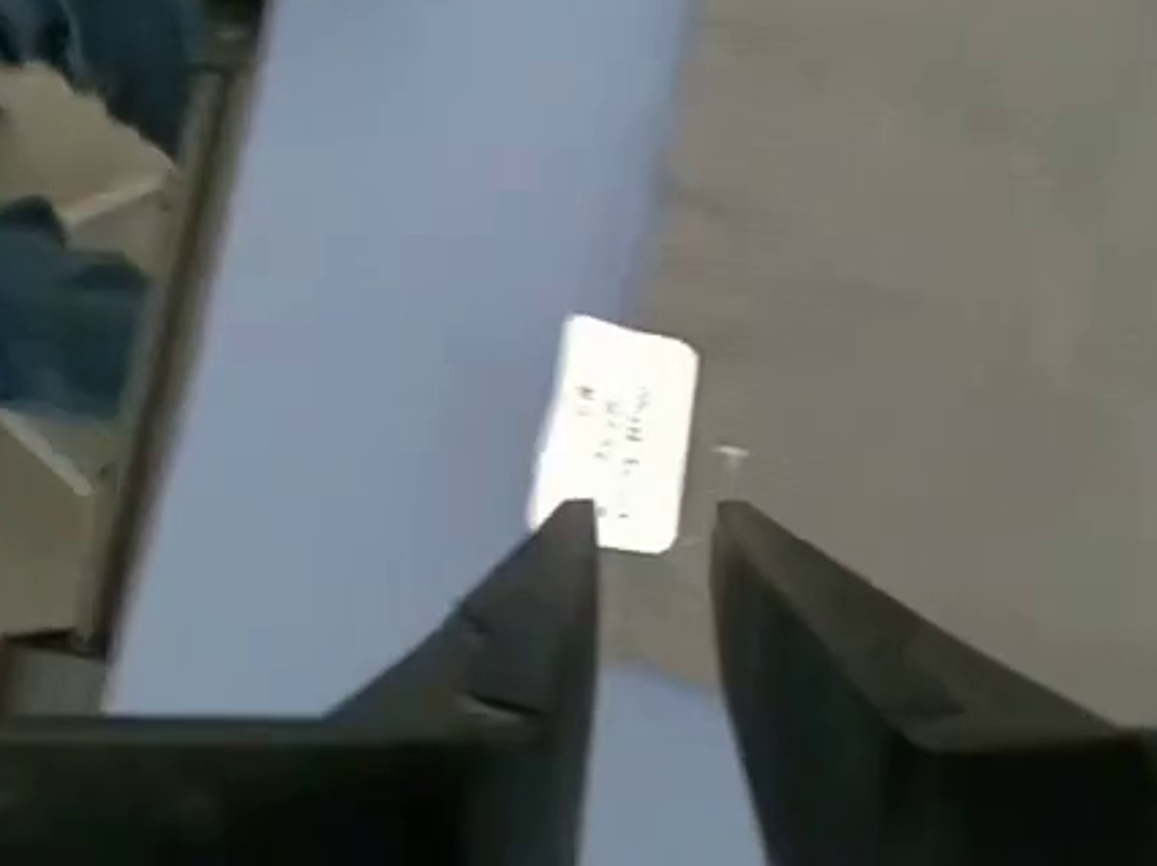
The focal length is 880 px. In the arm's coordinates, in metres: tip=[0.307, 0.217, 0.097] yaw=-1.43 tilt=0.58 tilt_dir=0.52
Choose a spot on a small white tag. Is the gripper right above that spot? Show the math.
Small white tag: pixel (613, 453)
Going straight down, the gripper lands at: (724, 532)
Error right in the picture ≈ -0.025 m
Error up in the picture ≈ 0.018 m
Picture right, in the arm's axes = (cos(yaw), sin(yaw)) = (cos(-1.43), sin(-1.43)) = (0.140, -0.990)
Picture up, in the arm's axes = (-sin(yaw), cos(yaw)) = (0.990, 0.140)
Move = error right × picture right + error up × picture up = -0.025 × (0.140, -0.990) + 0.018 × (0.990, 0.140) = (0.014, 0.027) m
New position = tip + move = (0.307, 0.217) + (0.014, 0.027) = (0.321, 0.244) m
Distance to move = √(0.014² + 0.027²) = 0.030 m
Lined up (within 0.02 m)? 0.030 ≥ 0.02, so no
